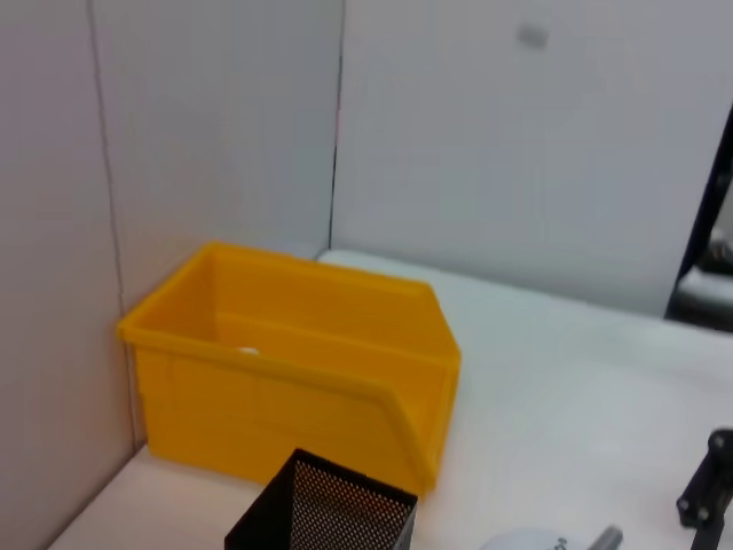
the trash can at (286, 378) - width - 16.9 cm
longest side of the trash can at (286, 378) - 24.3 cm
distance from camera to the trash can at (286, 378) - 43.7 cm
